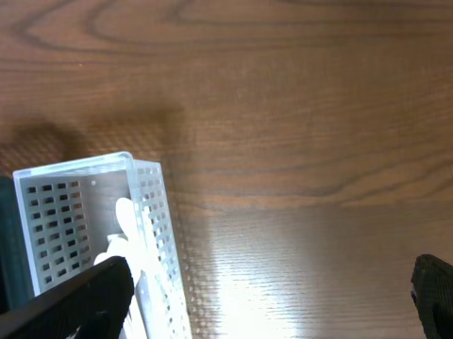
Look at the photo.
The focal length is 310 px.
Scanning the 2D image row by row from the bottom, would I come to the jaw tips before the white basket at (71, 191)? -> Yes.
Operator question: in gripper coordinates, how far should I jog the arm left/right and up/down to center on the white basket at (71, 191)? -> 9.1 inches to the left and 4.1 inches down.
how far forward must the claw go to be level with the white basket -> 9.5 inches.
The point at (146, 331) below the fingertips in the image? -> Yes.
